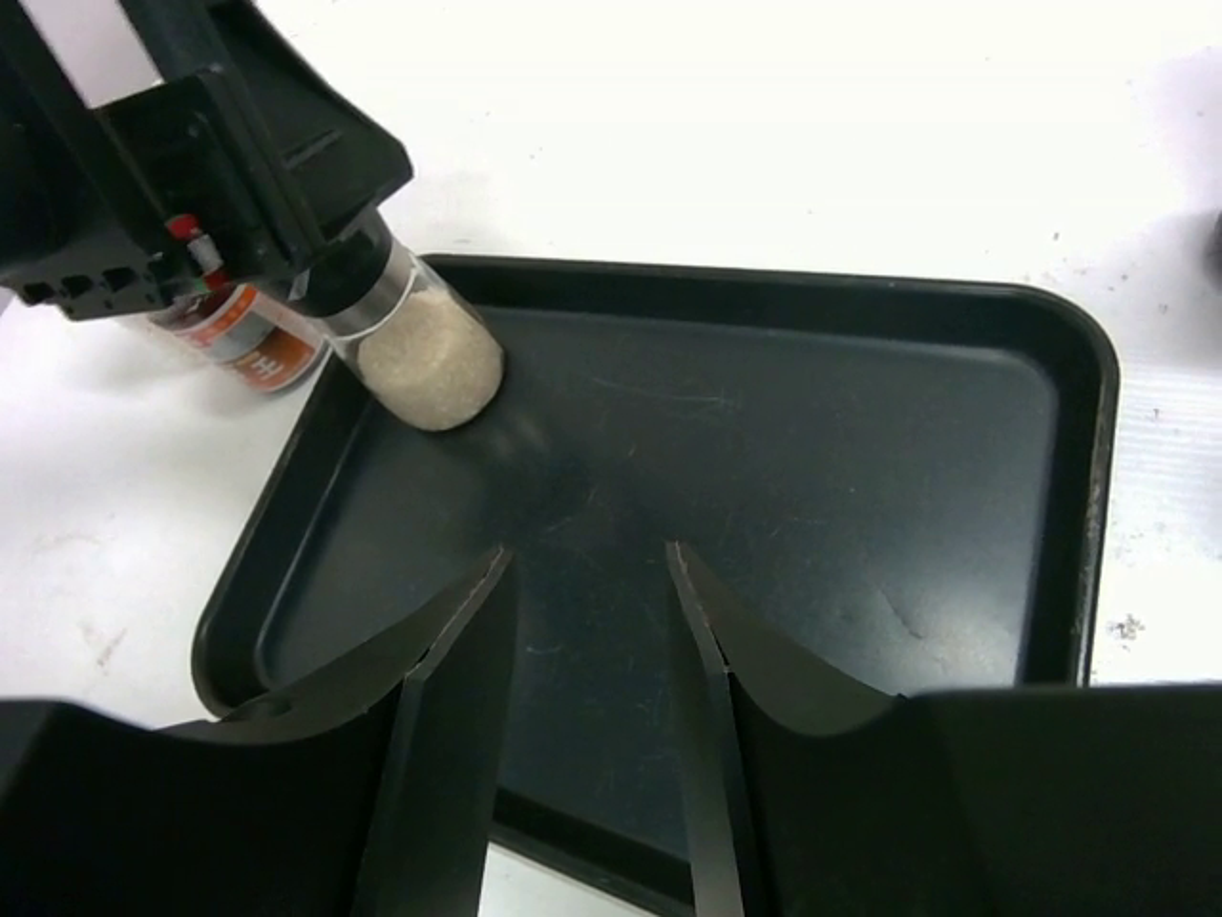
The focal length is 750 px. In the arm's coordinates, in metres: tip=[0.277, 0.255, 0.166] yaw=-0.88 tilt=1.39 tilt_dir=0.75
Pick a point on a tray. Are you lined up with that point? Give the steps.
Tray: at (881, 453)
Where the gripper would land, going straight down: (740, 702)
Offset right in the image ≈ 0.063 m
Offset up in the image ≈ 0.088 m
Image right, in the arm's axes = (cos(yaw), sin(yaw)) = (cos(-0.88), sin(-0.88)) = (0.637, -0.771)
Image up, in the arm's axes = (-sin(yaw), cos(yaw)) = (0.771, 0.637)
Move = offset right · image right + offset up · image up = 0.063 · (0.637, -0.771) + 0.088 · (0.771, 0.637) = (0.108, 0.007) m
New position = tip + move = (0.277, 0.255) + (0.108, 0.007) = (0.385, 0.262) m
Distance to move = √(0.108² + 0.007²) = 0.108 m
Lined up (within 0.02 m)? 0.108 ≥ 0.02, so no
